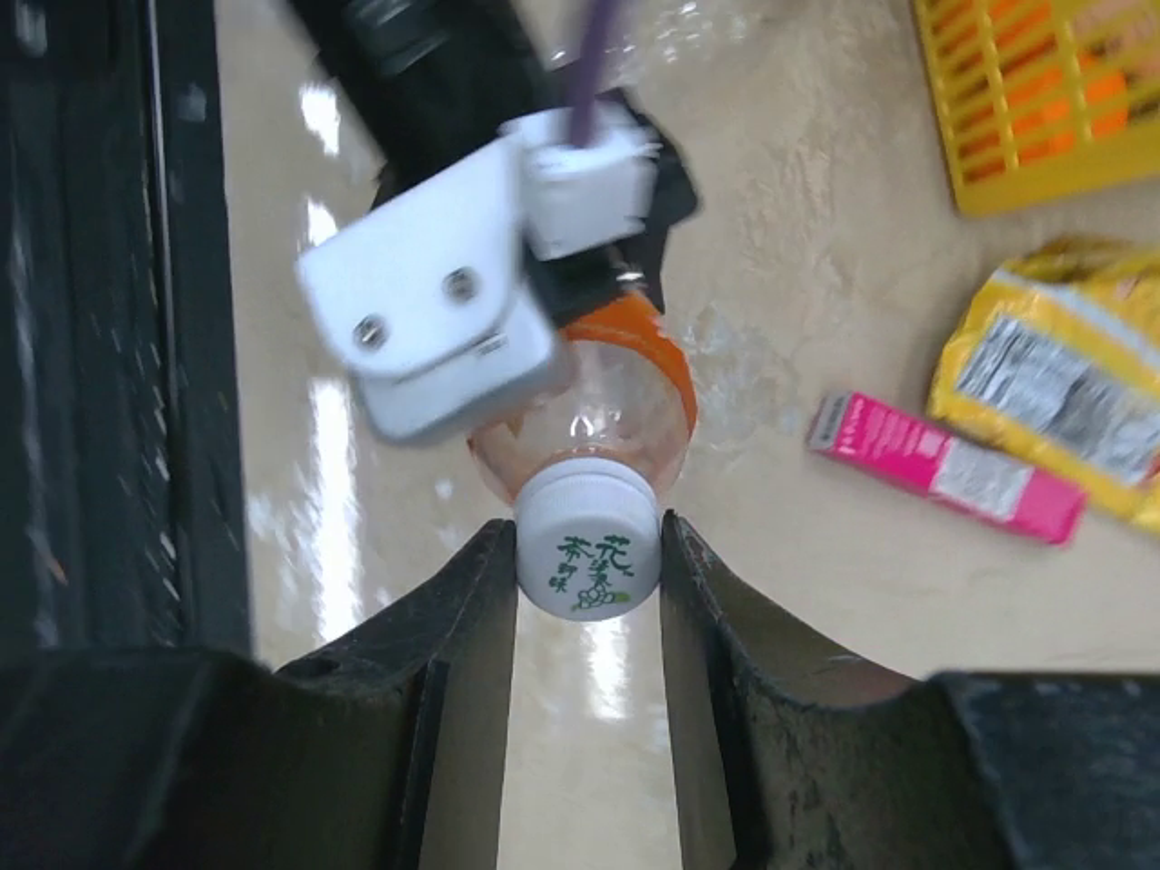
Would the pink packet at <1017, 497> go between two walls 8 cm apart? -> yep
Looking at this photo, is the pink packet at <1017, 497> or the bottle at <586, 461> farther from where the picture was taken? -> the pink packet
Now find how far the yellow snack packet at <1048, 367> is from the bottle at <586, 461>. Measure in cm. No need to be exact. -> 38 cm
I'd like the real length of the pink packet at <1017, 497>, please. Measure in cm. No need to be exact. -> 17 cm
